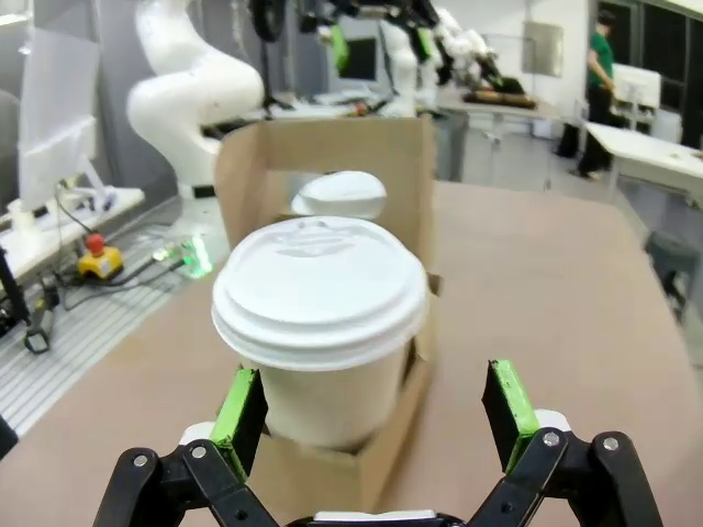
viewer distance to the point at x=677, y=97 (centimeters) = 394
estimated 3D distance, the point at x=670, y=266 to the point at x=215, y=389 (centimeters) = 193
real distance the point at x=364, y=340 to the point at x=621, y=96 (centimeters) = 491
the point at x=621, y=96 or the point at x=560, y=299 in front = point at x=560, y=299
the point at x=670, y=266 distance from viewpoint (centimeters) = 143
the point at x=215, y=389 distance from viewpoint (centimeters) = 33
the point at x=224, y=314 camera range (centimeters) = 15
depth of the point at x=364, y=340 (centimeters) = 14
